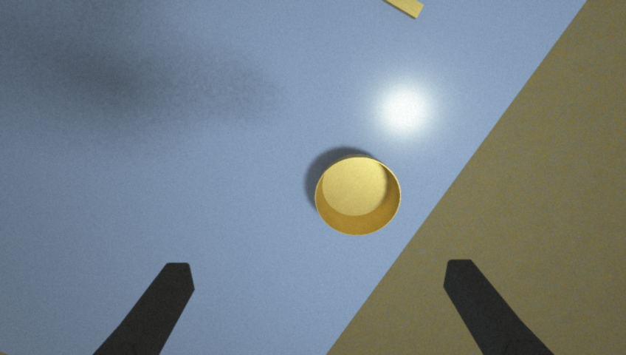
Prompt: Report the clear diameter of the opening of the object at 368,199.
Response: 0.120 meters

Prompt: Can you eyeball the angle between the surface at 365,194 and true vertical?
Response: 90 degrees

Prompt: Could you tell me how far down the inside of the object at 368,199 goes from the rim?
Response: 0.047 meters

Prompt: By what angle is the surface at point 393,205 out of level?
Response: 83 degrees

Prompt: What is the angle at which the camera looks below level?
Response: 70 degrees

